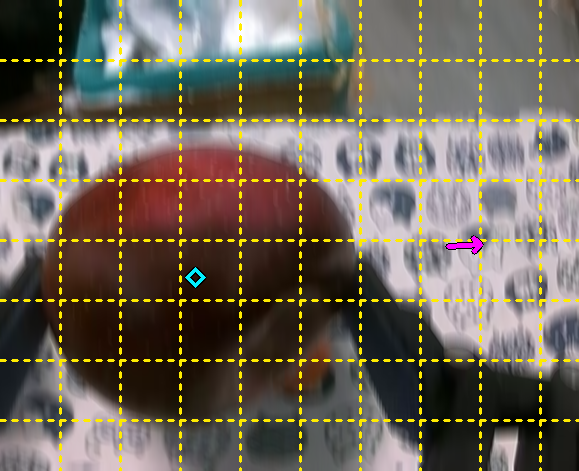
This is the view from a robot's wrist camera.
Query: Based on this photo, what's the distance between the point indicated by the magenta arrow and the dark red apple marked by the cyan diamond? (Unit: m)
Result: 0.318 m
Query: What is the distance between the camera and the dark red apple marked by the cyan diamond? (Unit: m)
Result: 0.083 m
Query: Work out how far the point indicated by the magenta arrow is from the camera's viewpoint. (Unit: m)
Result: 0.346 m
